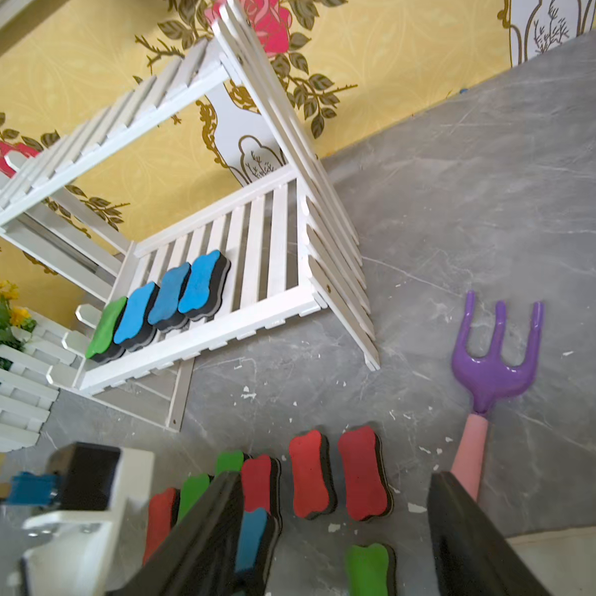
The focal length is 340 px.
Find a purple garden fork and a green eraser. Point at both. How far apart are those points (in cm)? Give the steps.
Purple garden fork: pixel (491, 380), depth ≈ 31.3 cm
Green eraser: pixel (370, 563), depth ≈ 26.8 cm
Difference in the image plane ≈ 17.1 cm
Depth difference = 31.3 - 26.8 = 4.5 cm
Total distance = √(difference in the image plane² + depth difference²) = √(17.1² + 4.5²) = 17.7 cm
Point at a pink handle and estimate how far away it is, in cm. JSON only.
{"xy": [467, 464], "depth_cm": 27.9}
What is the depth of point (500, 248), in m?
0.39
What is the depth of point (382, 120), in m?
0.66
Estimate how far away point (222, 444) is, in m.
0.41
